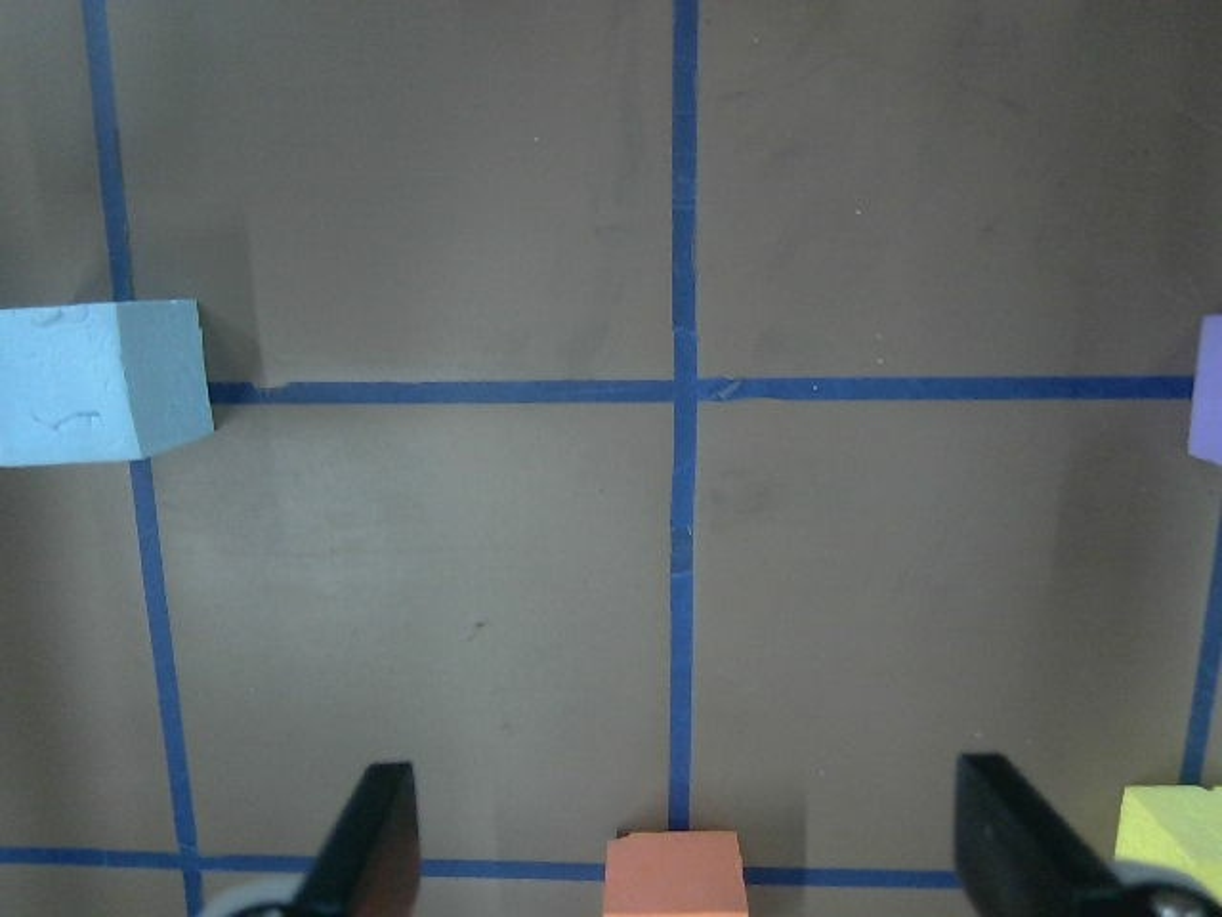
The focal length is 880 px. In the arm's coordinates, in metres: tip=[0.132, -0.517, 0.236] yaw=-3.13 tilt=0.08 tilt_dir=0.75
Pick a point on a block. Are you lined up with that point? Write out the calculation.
Block: at (104, 383)
Where the gripper would land: (675, 511)
Error right in the picture ~ -0.215 m
Error up in the picture ~ 0.065 m
Picture right, in the arm's axes = (cos(yaw), sin(yaw)) = (cos(-3.13), sin(-3.13)) = (-1.000, -0.012)
Picture up, in the arm's axes = (-sin(yaw), cos(yaw)) = (0.012, -1.000)
Move = error right * picture right + error up * picture up = -0.215 * (-1.000, -0.012) + 0.065 * (0.012, -1.000) = (0.216, -0.062) m
Goal = tip + move = (0.132, -0.517) + (0.216, -0.062) = (0.348, -0.579) m
Length of the move = sqrt(0.216**2 + (-0.062)**2) = 0.225 m
Lined up (within 0.02 m)? 0.225 >= 0.02, so no
